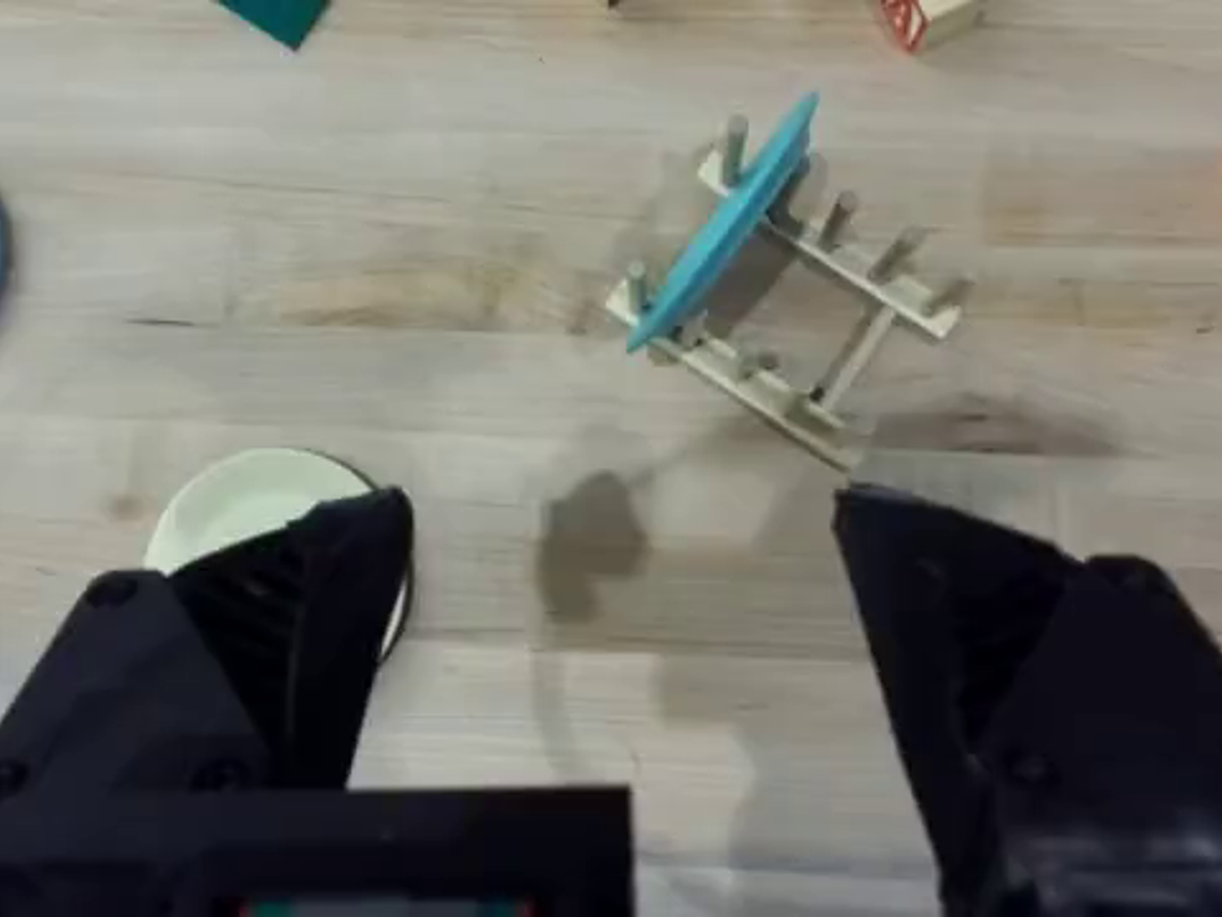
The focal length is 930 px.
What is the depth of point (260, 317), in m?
0.42
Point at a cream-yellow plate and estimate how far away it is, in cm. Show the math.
Pixel: (263, 485)
Opposite edges: (154, 533), (331, 461)
Apparent span = sqrt((331 - 154)^2 + (533 - 461)^2) = 191 px
Real span: about 8.4 cm
Distance = focal length * real span / apparent span = 930 * 8.4 / 191 = 40.9 cm
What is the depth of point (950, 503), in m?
0.40
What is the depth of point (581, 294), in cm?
41.2
